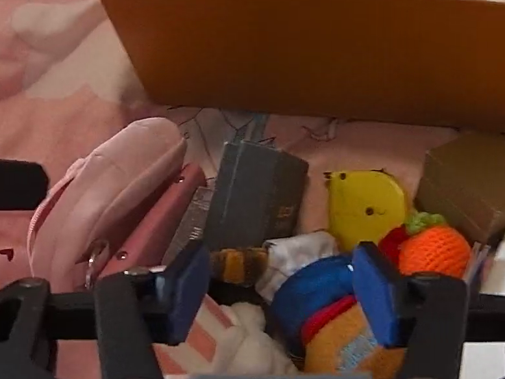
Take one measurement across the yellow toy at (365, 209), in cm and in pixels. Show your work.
Actual size ≈ 5.0 cm
Opposite edges: (329, 212), (409, 207)
Size in the image = sqrt((409 - 329)^2 + (212 - 207)^2) = 80 px
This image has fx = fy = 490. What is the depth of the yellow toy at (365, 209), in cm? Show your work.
Depth = focal length * actual size / size in the image = 490 * 5.0 / 80 = 30.6 cm
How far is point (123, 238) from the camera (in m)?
0.25
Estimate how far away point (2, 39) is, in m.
0.33
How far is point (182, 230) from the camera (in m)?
0.28
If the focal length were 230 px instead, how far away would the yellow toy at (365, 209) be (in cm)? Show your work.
Depth = focal length * actual size / size in the image = 230 * 5.0 / 80 = 14.4 cm
